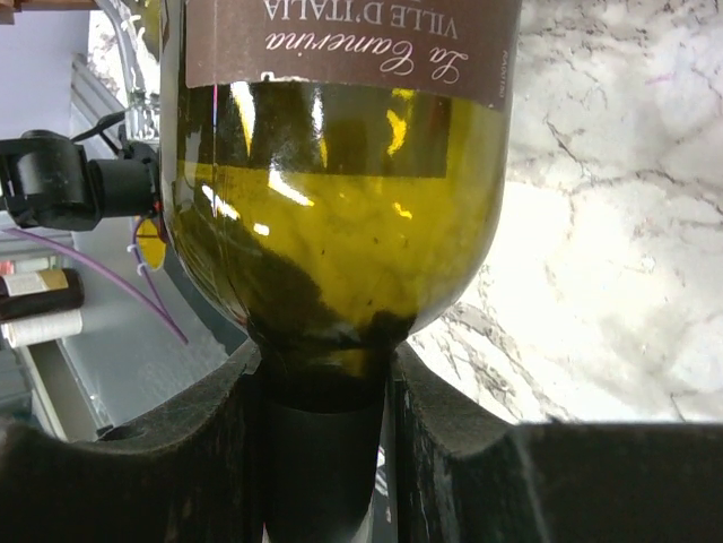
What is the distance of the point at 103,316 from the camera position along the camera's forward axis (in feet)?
2.453

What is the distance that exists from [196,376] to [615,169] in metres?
0.472

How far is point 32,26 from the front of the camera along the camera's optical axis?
0.625 m

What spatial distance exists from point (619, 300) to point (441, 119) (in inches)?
6.92

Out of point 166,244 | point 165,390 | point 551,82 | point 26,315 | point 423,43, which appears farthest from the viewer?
point 26,315

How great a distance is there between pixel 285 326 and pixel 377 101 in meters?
0.048

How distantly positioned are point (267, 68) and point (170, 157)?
0.032m

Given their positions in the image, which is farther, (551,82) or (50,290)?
(50,290)

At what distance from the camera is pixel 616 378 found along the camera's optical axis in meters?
0.234

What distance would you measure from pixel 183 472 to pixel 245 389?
4.2cm

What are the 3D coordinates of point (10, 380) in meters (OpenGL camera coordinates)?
(-1.546, -0.481, -2.099)

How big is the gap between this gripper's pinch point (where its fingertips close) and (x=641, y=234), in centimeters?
15.3

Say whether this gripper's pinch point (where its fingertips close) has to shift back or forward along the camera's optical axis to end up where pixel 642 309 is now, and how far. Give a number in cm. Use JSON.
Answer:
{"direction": "forward", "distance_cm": 7.3}

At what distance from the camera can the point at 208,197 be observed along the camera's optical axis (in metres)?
0.096

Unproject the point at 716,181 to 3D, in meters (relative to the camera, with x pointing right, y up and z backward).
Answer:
(0.141, 0.036, -0.196)

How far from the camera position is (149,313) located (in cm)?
61.3

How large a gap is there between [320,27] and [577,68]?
7.21 inches

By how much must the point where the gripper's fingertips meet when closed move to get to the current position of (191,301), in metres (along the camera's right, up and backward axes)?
(-0.175, -0.013, -0.376)

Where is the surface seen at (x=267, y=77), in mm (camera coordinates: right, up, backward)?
(-17, 34, -87)

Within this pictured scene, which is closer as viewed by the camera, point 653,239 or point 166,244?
point 653,239

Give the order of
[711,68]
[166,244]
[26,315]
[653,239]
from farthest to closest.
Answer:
[26,315]
[166,244]
[653,239]
[711,68]

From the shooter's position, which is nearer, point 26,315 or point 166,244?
point 166,244

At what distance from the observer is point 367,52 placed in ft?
0.283

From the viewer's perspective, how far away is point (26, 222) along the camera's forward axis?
1.441 feet

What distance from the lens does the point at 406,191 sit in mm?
93

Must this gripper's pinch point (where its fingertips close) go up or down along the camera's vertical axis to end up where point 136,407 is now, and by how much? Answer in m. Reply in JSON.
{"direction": "down", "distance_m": 0.180}

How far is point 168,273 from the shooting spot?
1.822 feet
